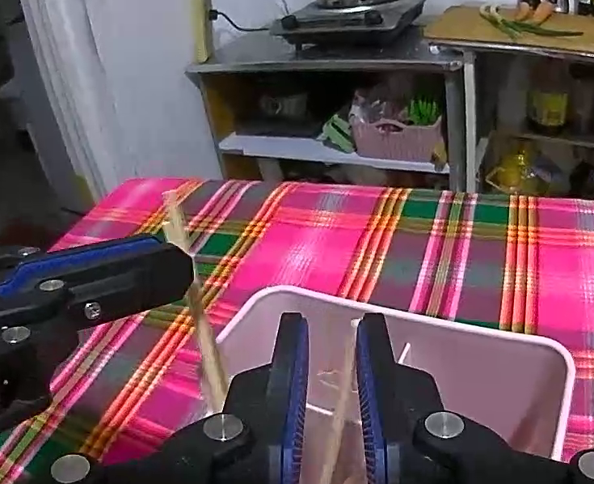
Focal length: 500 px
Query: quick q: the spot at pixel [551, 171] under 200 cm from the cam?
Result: Yes
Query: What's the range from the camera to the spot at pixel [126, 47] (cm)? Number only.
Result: 110
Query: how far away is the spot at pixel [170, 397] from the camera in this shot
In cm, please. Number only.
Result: 37
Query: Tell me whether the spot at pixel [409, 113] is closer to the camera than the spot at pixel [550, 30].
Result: No
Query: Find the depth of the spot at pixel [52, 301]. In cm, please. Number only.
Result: 11
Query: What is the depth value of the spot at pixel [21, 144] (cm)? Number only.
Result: 261
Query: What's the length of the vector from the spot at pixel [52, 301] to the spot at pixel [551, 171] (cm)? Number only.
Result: 148
